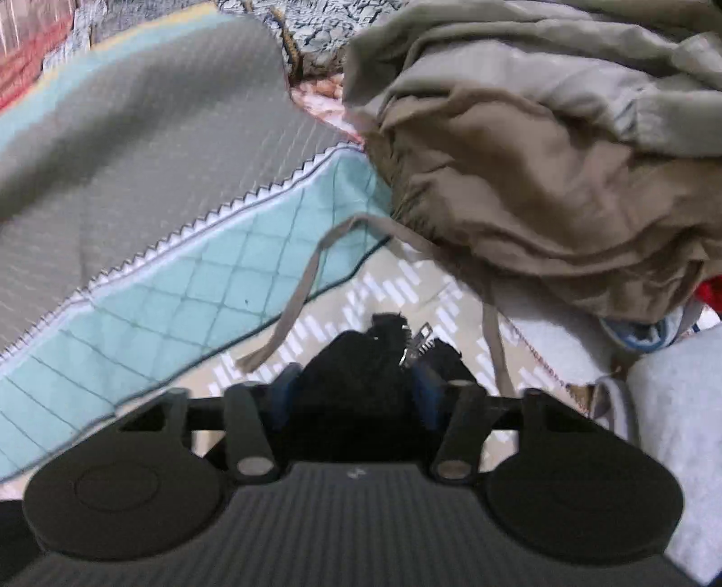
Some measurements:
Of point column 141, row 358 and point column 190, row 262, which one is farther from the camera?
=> point column 190, row 262
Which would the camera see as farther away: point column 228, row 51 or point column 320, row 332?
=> point column 228, row 51
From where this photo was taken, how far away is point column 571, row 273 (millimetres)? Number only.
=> 152
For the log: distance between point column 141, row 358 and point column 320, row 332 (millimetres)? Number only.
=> 93
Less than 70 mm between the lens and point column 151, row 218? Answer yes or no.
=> No.
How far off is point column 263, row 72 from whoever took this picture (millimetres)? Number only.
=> 206
